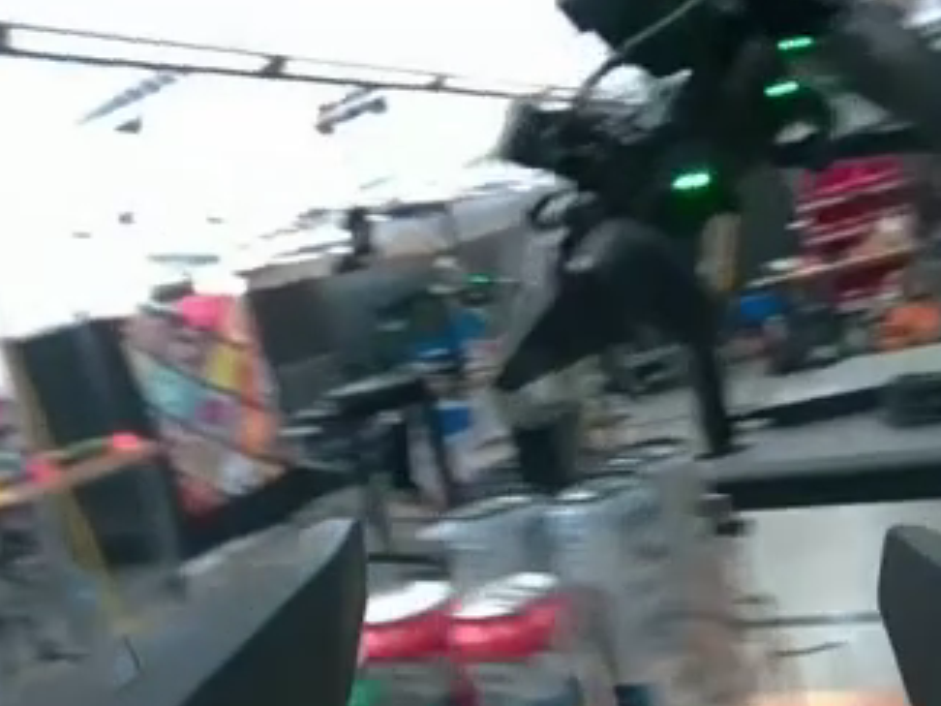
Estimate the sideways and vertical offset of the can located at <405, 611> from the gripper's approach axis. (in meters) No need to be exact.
Left by 0.08 meters and down by 0.23 meters

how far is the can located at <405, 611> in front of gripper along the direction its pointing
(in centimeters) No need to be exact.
About 34 centimeters

